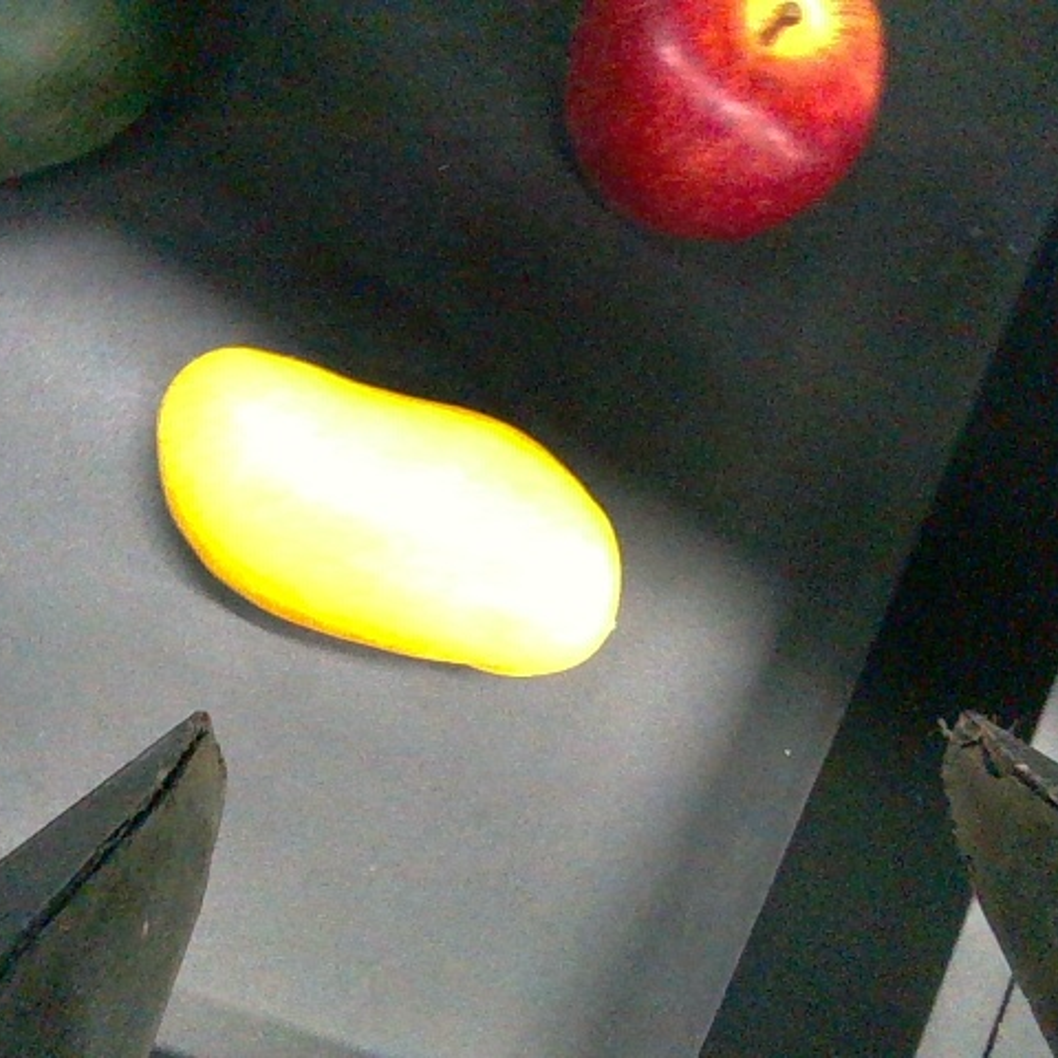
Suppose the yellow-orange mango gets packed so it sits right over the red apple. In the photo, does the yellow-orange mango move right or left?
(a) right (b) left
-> a
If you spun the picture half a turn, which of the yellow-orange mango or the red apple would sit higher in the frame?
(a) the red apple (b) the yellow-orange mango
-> b
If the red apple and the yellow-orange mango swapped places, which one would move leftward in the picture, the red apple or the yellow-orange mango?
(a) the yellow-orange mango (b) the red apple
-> b
